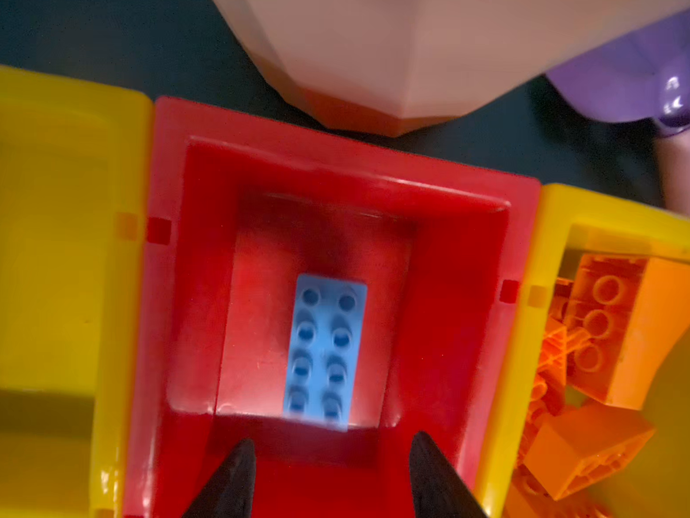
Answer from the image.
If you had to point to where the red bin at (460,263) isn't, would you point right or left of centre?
Left.

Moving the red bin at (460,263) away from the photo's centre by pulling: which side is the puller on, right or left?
Right.

